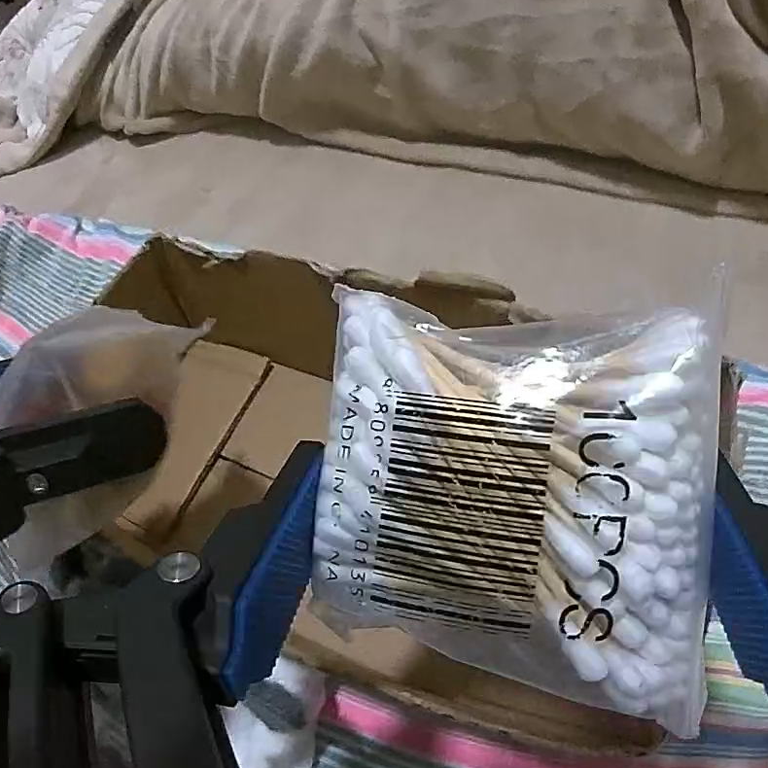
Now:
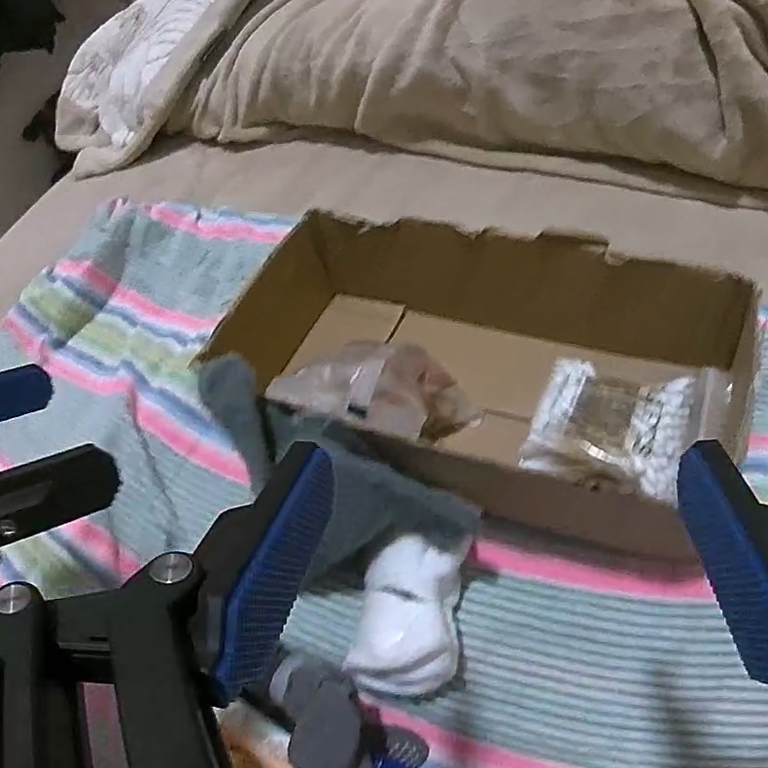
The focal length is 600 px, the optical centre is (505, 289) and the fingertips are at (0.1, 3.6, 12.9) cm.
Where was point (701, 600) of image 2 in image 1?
out of view
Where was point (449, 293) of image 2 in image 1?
[317, 345]
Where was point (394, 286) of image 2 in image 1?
[253, 332]
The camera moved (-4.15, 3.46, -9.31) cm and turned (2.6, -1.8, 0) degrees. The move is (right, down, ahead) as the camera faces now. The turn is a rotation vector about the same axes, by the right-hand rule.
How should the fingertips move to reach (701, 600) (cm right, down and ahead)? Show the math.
Match in image 1: out of view, so can't triangulate
Depth ≈ 22.2 cm
Right of the camera ≈ 8.4 cm
Down from the camera ≈ 13.3 cm
From the fingertips = (right, down, depth) − fingertips = (8.4, 13.3, 22.2) − (0.1, 3.6, 12.9) = (8.3, 9.7, 9.3) cm
If I closed now, would that point be between the fingertips? no
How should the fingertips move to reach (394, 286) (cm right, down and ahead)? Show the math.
Match in image 1: (253, 332)
Lens distortion: too large to triangulate
Depth ≈ 35.6 cm
Right of the camera = (x − centre x) × depth / focal length = (394 − 505) × 35.6 / 600 = -6.6 cm
Down from the camera = (y − centre y) × depth / focal length = (286 − 289) × 35.6 / 600 = -0.2 cm
From the fingertips = (right, down, depth) − fingertips = (-6.6, -0.2, 35.6) − (0.1, 3.6, 12.9) = (-6.7, -3.8, 22.7) cm
If I closed now, would that point be between the fingertips? no
